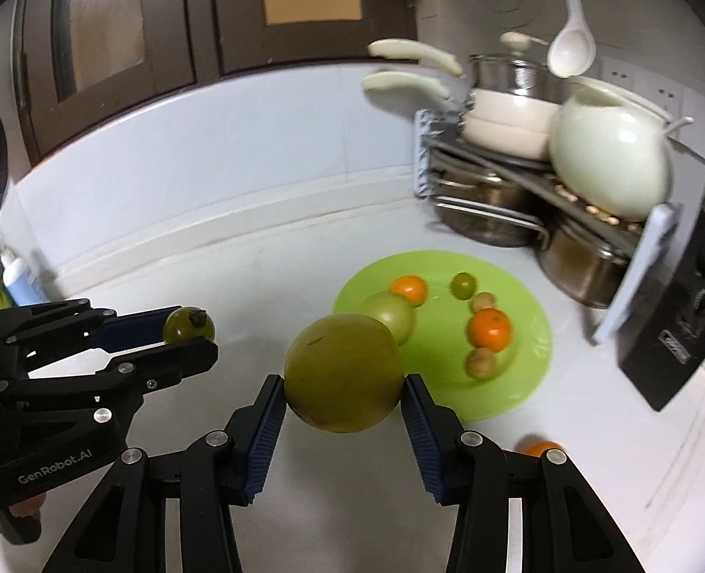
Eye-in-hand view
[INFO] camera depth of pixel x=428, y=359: 26 centimeters
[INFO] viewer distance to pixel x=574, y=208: 24 centimeters
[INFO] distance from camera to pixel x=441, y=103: 45 centimeters
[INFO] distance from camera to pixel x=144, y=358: 10 centimeters
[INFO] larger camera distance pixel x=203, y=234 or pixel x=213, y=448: pixel x=203, y=234
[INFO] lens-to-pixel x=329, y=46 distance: 40 centimeters
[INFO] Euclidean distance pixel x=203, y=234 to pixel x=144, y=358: 40 centimeters
